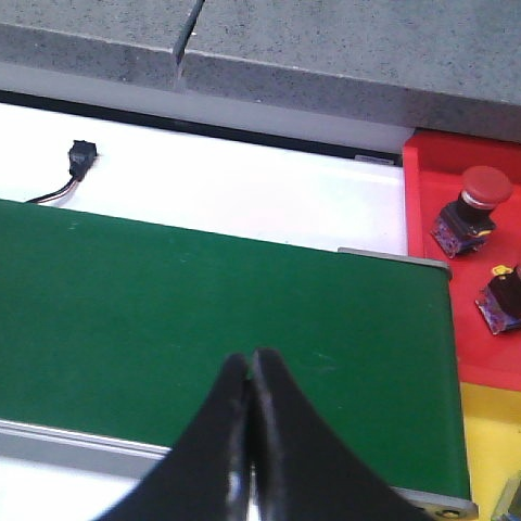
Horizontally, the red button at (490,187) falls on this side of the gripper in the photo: right
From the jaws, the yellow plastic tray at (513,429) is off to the right as seen in the photo.
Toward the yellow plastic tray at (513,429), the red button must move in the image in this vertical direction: down.
